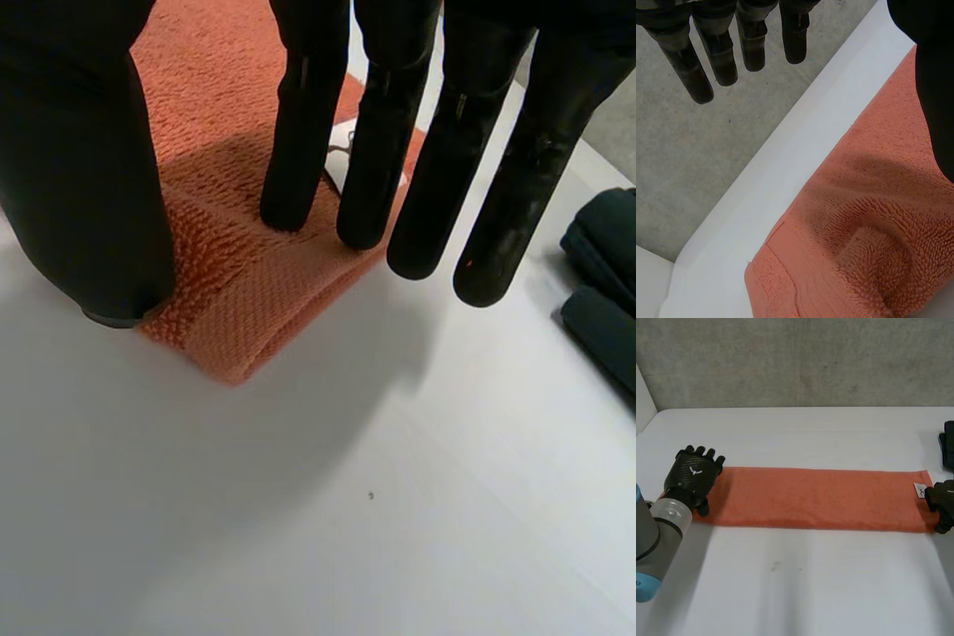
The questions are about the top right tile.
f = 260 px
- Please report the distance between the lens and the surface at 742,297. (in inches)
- about 11.1 in
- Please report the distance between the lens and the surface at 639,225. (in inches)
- about 23.9 in
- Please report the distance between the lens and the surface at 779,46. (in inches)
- about 25.2 in
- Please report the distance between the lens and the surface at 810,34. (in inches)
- about 25.9 in
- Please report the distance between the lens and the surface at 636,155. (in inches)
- about 22.9 in
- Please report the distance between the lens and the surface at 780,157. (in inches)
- about 19.0 in
